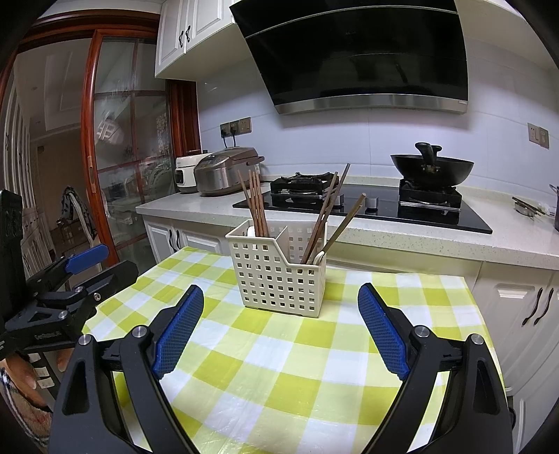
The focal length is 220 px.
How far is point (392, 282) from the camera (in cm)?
40.3
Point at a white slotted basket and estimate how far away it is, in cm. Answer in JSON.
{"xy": [272, 279], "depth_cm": 33.6}
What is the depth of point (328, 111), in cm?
92.2
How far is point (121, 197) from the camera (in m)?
1.10
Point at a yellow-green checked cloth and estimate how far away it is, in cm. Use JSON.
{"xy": [257, 380], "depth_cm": 23.5}
